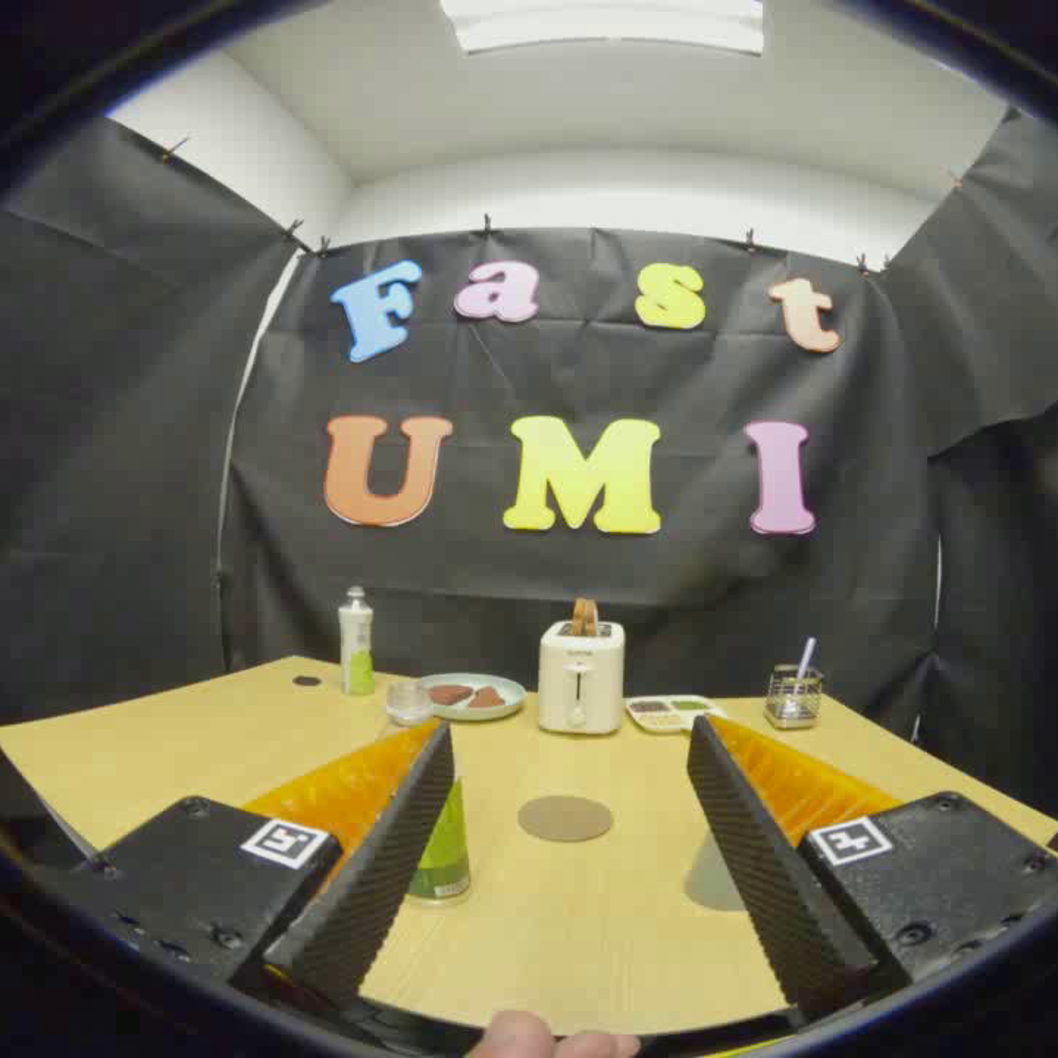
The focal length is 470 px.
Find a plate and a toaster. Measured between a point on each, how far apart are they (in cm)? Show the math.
Plate: pixel (473, 697), depth ≈ 77.8 cm
Toaster: pixel (581, 676), depth ≈ 63.9 cm
Gap in the image plane ≈ 21.1 cm
Depth gap = 77.8 − 63.9 = 13.9 cm
Total distance = √(gap in the image plane² + depth gap²) = √(21.1² + 13.9²) = 25.3 cm
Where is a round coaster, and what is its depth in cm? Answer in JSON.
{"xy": [566, 817], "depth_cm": 38.4}
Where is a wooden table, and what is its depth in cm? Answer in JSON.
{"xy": [210, 751], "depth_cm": 38.1}
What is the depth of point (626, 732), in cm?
65.2
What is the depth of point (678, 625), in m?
0.97
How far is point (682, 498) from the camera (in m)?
1.00
